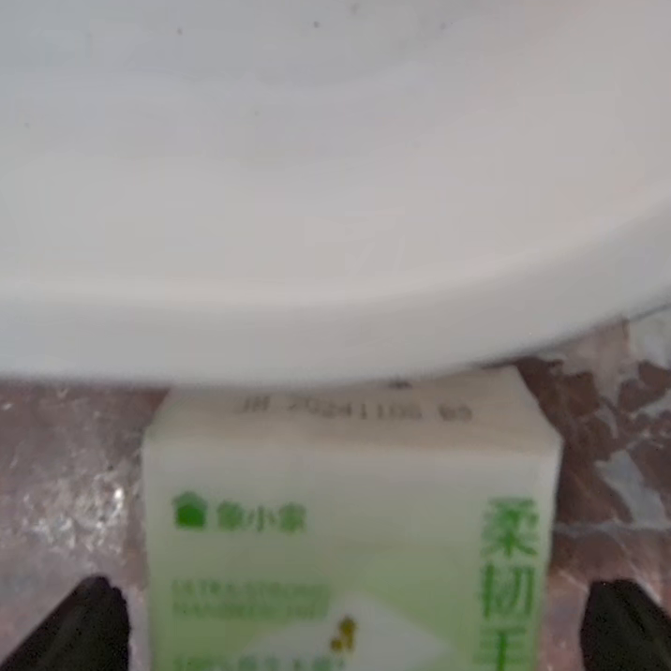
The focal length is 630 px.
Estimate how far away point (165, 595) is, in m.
0.080
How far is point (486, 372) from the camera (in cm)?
9.9
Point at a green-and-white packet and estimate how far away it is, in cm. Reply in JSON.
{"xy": [331, 544], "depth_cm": 7.8}
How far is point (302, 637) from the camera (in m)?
0.081
